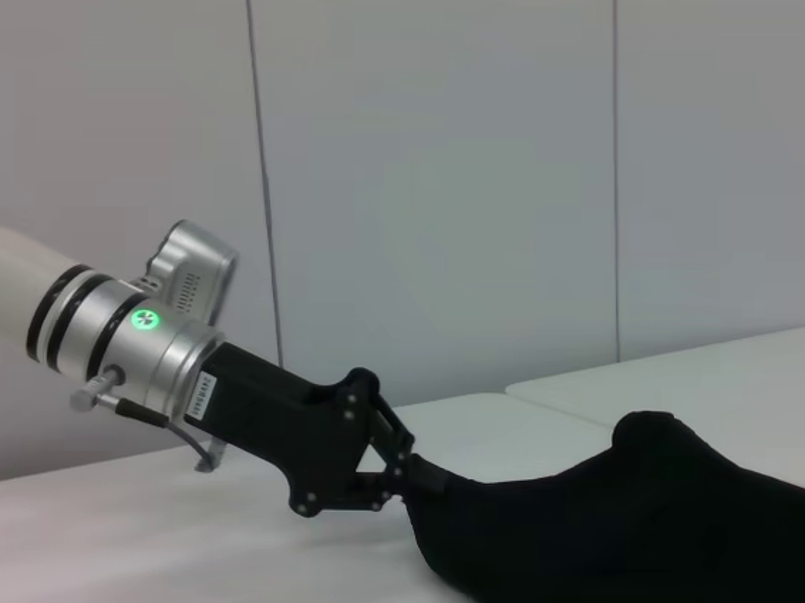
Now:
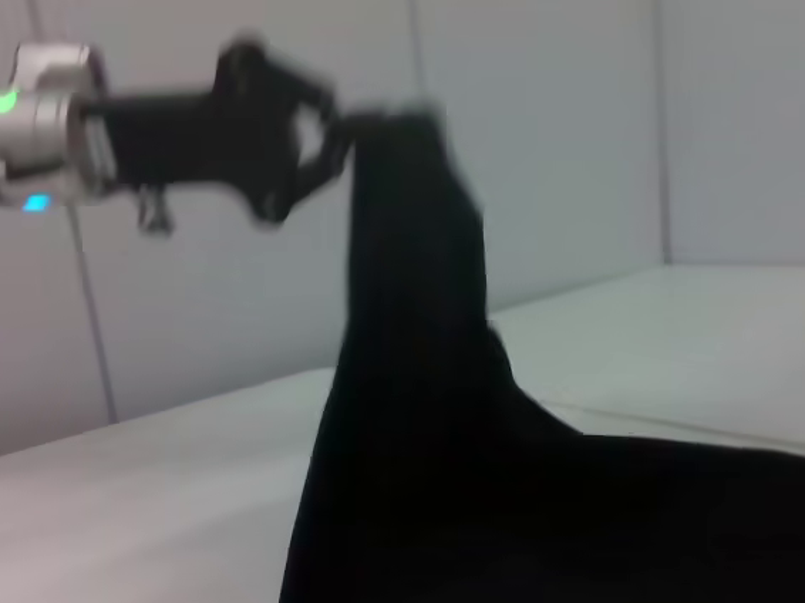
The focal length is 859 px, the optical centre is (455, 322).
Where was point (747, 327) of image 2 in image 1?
out of view
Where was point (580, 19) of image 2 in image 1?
[789, 42]
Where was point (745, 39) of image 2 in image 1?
out of view
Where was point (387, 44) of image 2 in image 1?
[581, 62]
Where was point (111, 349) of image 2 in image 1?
[285, 347]
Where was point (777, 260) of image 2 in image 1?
out of view
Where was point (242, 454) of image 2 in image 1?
hidden
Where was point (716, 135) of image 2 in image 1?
out of view
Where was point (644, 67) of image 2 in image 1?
out of view
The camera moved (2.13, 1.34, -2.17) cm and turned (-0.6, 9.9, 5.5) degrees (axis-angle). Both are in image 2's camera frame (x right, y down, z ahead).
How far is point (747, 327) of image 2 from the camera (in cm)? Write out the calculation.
Match in image 1: out of view, so can't triangulate
Estimated depth ~ 82.6 cm
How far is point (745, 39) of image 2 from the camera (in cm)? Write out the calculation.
Match in image 1: out of view, so can't triangulate
Estimated depth ~ 108.3 cm
